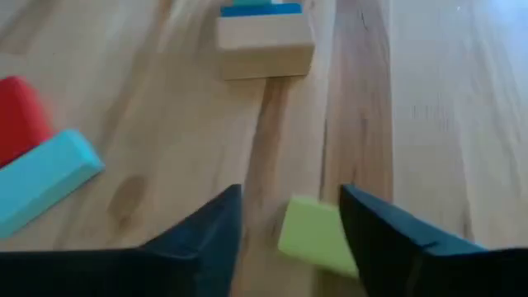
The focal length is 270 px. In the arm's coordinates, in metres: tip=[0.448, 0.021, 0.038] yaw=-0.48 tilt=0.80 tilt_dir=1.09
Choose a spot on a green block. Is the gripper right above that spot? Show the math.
Green block: at (314, 236)
Spot straight below the gripper: (290, 211)
Offset right in the picture: about 0.012 m
Offset up in the picture: about -0.012 m
Picture right, in the arm's axes = (cos(yaw), sin(yaw)) = (cos(-0.48), sin(-0.48)) = (0.887, -0.462)
Picture up, in the arm's axes = (-sin(yaw), cos(yaw)) = (0.462, 0.887)
Move = offset right * picture right + offset up * picture up = 0.012 * (0.887, -0.462) + (-0.012) * (0.462, 0.887) = (0.005, -0.016) m
Target = tip + move = (0.448, 0.021) + (0.005, -0.016) = (0.453, 0.005) m
Distance to move = sqrt(0.005^2 + (-0.016)^2) = 0.017 m
Lined up (within 0.02 m)? 0.017 < 0.02, so yes
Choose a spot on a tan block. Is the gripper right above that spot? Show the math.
Tan block: at (266, 45)
Spot straight below the gripper: (290, 211)
Offset right in the picture: about -0.013 m
Offset up in the picture: about 0.099 m
Picture right, in the arm's axes = (cos(yaw), sin(yaw)) = (cos(-0.48), sin(-0.48)) = (0.887, -0.462)
Picture up, in the arm's axes = (-sin(yaw), cos(yaw)) = (0.462, 0.887)
Move = offset right * picture right + offset up * picture up = -0.013 * (0.887, -0.462) + 0.099 * (0.462, 0.887) = (0.034, 0.094) m
Target = tip + move = (0.448, 0.021) + (0.034, 0.094) = (0.482, 0.115) m
Distance to move = sqrt(0.034^2 + 0.094^2) = 0.100 m
Lined up (within 0.02 m)? 0.100 >= 0.02, so no
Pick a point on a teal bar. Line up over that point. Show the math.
Teal bar: at (46, 177)
Spot straight below the gripper: (290, 211)
Offset right in the picture: about -0.131 m
Offset up in the picture: about 0.018 m
Picture right, in the arm's axes = (cos(yaw), sin(yaw)) = (cos(-0.48), sin(-0.48)) = (0.887, -0.462)
Picture up, in the arm's axes = (-sin(yaw), cos(yaw)) = (0.462, 0.887)
Move = offset right * picture right + offset up * picture up = -0.131 * (0.887, -0.462) + 0.018 * (0.462, 0.887) = (-0.108, 0.076) m
Target = tip + move = (0.448, 0.021) + (-0.108, 0.076) = (0.340, 0.097) m
Distance to move = sqrt((-0.108)^2 + 0.076^2) = 0.132 m
Lined up to begin with (within 0.02 m)? 0.132 >= 0.02, so no
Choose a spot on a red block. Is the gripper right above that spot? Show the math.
Red block: at (16, 115)
Spot straight below the gripper: (290, 211)
Offset right in the picture: about -0.162 m
Offset up in the picture: about 0.055 m
Picture right, in the arm's axes = (cos(yaw), sin(yaw)) = (cos(-0.48), sin(-0.48)) = (0.887, -0.462)
Picture up, in the arm's axes = (-sin(yaw), cos(yaw)) = (0.462, 0.887)
Move = offset right * picture right + offset up * picture up = -0.162 * (0.887, -0.462) + 0.055 * (0.462, 0.887) = (-0.118, 0.124) m
Target = tip + move = (0.448, 0.021) + (-0.118, 0.124) = (0.330, 0.145) m
Distance to move = sqrt((-0.118)^2 + 0.124^2) = 0.171 m
Lined up (within 0.02 m)? 0.171 >= 0.02, so no
